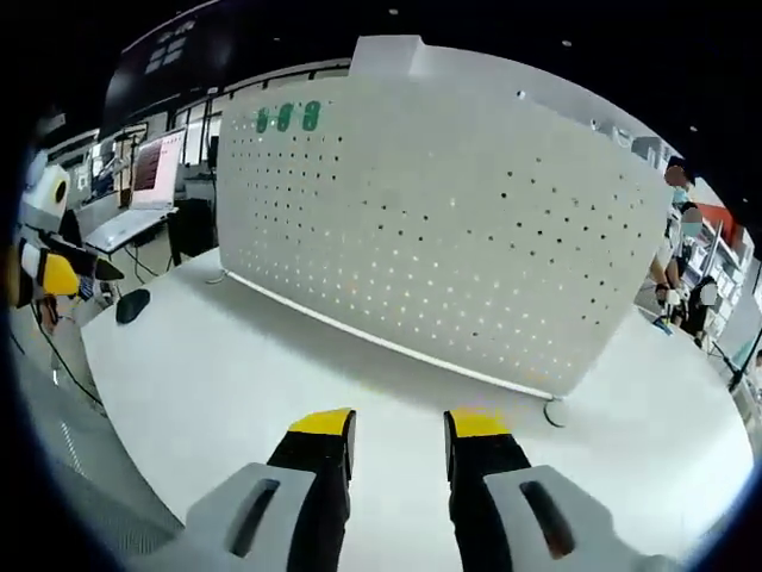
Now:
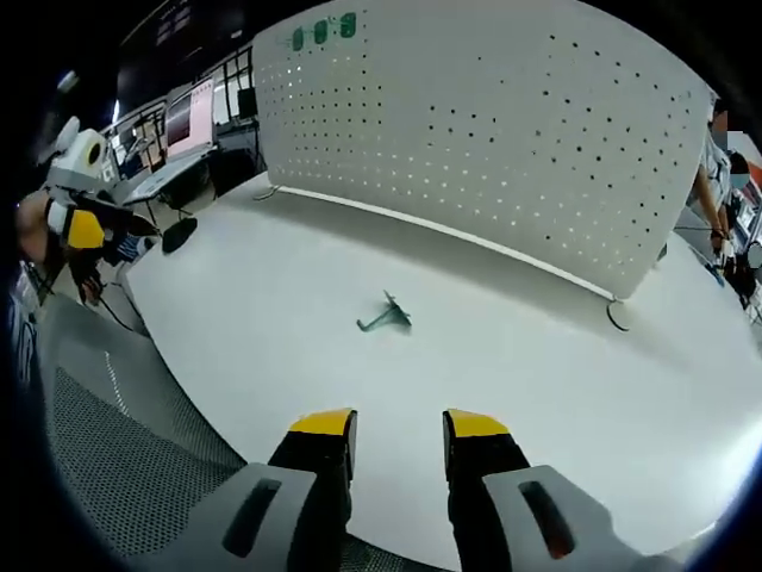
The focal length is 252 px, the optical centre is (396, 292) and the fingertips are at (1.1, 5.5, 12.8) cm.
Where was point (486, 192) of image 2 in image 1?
[431, 298]
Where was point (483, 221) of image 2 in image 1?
[426, 326]
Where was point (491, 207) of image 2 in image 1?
[434, 313]
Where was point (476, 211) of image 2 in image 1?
[420, 316]
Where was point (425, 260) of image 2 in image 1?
[360, 372]
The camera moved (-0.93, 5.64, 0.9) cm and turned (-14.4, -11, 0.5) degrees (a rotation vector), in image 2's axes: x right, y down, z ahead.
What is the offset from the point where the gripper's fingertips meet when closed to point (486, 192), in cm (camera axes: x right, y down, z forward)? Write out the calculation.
Match in image 1: (431, 298)
Lens distortion: too large to triangulate
Depth ≈ 29.2 cm
Right of the camera ≈ 11.6 cm
Down from the camera ≈ -12.9 cm
From the fingertips = (right, down, depth) − fingertips = (11.6, -12.9, 29.2) − (1.1, 5.5, 12.8) = (10.5, -18.4, 16.4) cm
Is that point where the fingertips would close? no
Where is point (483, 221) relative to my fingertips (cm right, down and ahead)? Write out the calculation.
Match in image 1: (426, 326)
Lens distortion: too large to triangulate
Depth ≈ 32.1 cm
Right of the camera ≈ 12.0 cm
Down from the camera ≈ -9.8 cm
From the fingertips = (right, down, depth) − fingertips = (12.0, -9.8, 32.1) − (1.1, 5.5, 12.8) = (10.9, -15.3, 19.3) cm
Is that point where the fingertips would close? no
